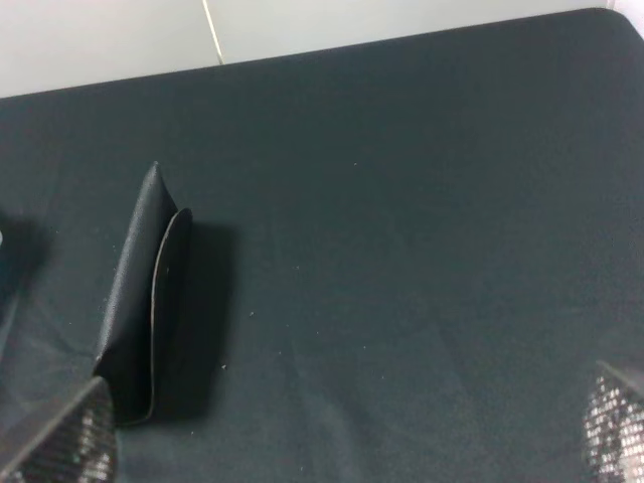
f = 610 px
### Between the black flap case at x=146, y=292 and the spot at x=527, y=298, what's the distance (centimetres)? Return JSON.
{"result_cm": 25.5}

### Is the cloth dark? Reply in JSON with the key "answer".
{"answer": "yes"}

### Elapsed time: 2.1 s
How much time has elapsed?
The elapsed time is 2.1 s.

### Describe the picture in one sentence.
A black case with an open flap stands on a dark cloth-covered surface, with pale tiles behind it and textured gripper tips at the lower corners.

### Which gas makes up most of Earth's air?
Nitrogen makes up most of Earth's air.

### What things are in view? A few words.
Black case, dark cloth, pale tiles, textured gripper tips

